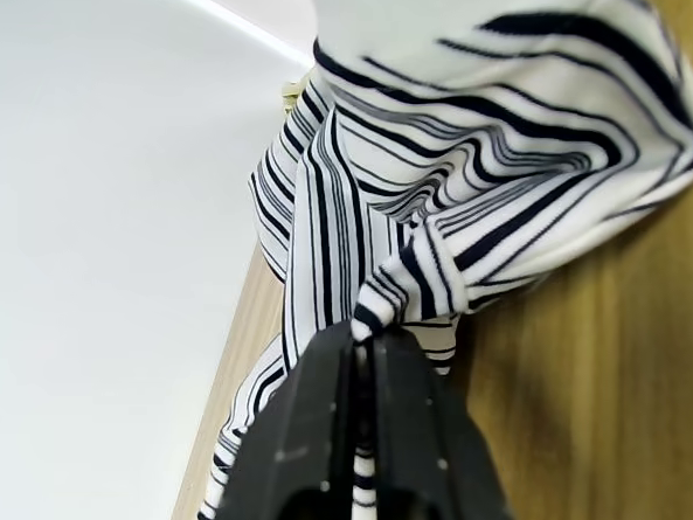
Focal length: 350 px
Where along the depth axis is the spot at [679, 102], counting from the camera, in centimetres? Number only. 7.9
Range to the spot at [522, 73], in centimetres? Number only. 8.1
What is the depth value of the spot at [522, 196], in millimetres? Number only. 89
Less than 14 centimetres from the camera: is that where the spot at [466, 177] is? yes
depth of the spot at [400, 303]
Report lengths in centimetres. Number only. 8.8
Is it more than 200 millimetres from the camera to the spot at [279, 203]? no
